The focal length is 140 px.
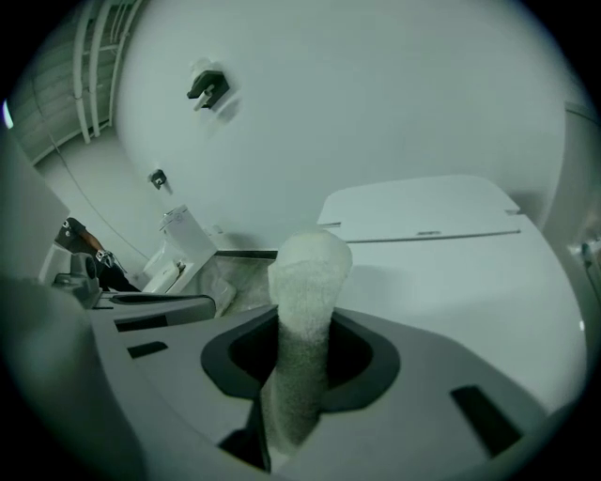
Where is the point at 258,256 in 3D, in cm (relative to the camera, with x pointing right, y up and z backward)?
(-35.2, -15.7, -116.0)

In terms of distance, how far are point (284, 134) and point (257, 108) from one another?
158 millimetres

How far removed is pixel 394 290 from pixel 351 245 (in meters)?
0.088

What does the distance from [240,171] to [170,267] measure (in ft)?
2.139

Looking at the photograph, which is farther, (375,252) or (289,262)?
(375,252)

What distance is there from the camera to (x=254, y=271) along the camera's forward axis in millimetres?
1075

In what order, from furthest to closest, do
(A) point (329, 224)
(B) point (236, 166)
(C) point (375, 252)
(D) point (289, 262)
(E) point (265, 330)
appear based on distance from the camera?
1. (B) point (236, 166)
2. (A) point (329, 224)
3. (C) point (375, 252)
4. (D) point (289, 262)
5. (E) point (265, 330)

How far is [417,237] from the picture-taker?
160mm

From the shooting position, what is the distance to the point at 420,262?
0.135 metres

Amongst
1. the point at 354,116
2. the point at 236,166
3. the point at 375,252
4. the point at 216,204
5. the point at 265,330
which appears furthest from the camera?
the point at 216,204

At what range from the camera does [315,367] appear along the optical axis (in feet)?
0.234

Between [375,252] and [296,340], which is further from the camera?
[375,252]

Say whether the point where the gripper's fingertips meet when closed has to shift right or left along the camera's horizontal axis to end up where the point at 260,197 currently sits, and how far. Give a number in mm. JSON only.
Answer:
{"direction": "left", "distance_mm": 209}

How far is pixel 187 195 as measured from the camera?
40.01 inches

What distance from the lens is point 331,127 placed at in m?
0.403

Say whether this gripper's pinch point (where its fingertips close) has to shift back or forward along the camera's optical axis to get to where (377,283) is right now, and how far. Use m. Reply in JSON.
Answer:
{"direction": "forward", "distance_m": 0.037}

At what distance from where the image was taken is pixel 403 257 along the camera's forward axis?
150mm

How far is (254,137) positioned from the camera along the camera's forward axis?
0.519 metres

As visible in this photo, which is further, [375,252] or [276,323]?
[375,252]

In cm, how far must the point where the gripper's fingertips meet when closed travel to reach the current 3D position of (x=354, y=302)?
7.5

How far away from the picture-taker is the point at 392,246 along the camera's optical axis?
0.168m

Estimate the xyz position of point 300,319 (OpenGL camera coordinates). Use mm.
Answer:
(0, -48, -76)

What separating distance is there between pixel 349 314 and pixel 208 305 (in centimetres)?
12.2

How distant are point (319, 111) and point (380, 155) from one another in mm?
255

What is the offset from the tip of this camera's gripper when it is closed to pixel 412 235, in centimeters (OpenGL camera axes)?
(16.1, 5.7, -5.8)

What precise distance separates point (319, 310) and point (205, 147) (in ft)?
3.153

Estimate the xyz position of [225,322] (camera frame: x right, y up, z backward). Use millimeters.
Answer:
(-41, -46, -66)
